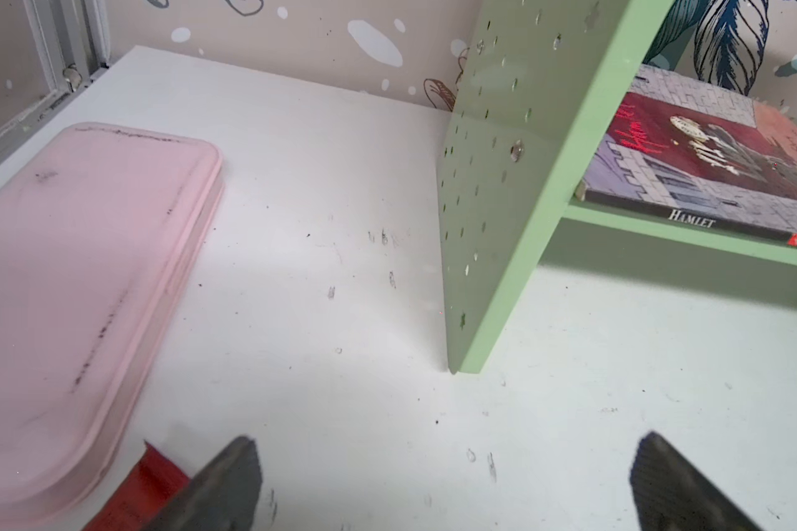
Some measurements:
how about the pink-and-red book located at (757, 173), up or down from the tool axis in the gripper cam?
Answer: Up
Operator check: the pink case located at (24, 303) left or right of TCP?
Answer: Left
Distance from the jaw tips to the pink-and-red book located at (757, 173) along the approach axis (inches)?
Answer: 5.2 inches
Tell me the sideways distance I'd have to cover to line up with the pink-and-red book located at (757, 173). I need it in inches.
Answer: Right by 6.1 inches
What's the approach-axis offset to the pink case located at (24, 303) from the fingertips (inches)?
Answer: 2.9 inches
